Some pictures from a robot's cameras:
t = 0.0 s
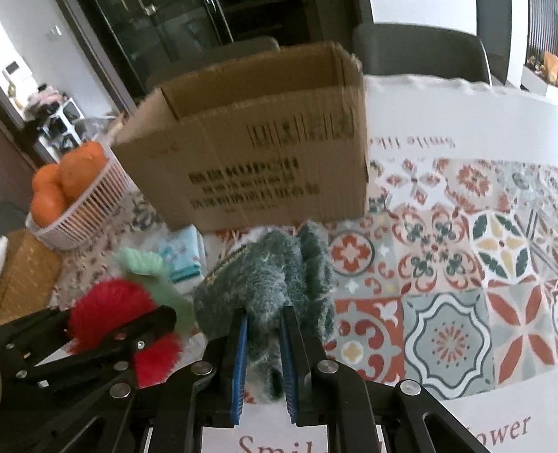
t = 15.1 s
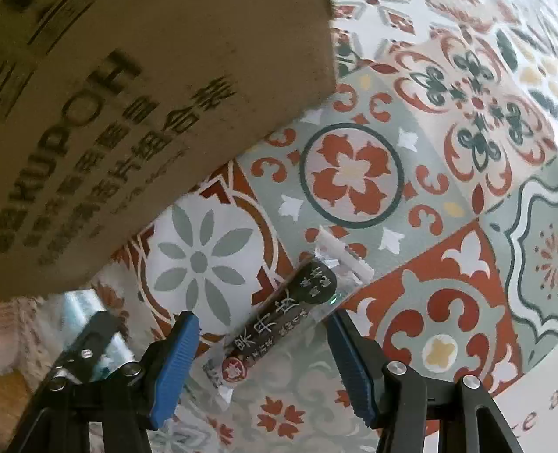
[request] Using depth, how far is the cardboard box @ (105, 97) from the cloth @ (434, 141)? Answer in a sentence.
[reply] Between the cardboard box @ (105, 97) and the cloth @ (434, 141), the distance is 14.0 cm.
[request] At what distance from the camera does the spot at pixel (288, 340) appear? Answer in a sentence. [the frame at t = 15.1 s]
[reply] The picture puts the spot at pixel (288, 340) at a depth of 11.6 cm.
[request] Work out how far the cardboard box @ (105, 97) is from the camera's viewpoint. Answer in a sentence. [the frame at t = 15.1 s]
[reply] The range from the camera to the cardboard box @ (105, 97) is 5.9 cm.
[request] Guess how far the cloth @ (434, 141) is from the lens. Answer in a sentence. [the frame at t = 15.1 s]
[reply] The estimated depth of the cloth @ (434, 141) from the camera is 11.7 cm.
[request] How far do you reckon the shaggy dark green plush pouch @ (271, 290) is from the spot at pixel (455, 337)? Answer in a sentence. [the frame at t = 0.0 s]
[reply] The distance separating the shaggy dark green plush pouch @ (271, 290) and the spot at pixel (455, 337) is roughly 18.8 cm.
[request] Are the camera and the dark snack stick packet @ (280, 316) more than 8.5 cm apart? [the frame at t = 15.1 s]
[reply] yes
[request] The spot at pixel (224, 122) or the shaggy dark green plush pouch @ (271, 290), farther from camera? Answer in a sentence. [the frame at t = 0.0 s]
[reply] Of the two, the spot at pixel (224, 122) and the shaggy dark green plush pouch @ (271, 290), the farther is the spot at pixel (224, 122).
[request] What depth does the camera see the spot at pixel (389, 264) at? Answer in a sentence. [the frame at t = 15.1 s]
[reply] Looking through the camera, the spot at pixel (389, 264) is about 11.8 cm away.
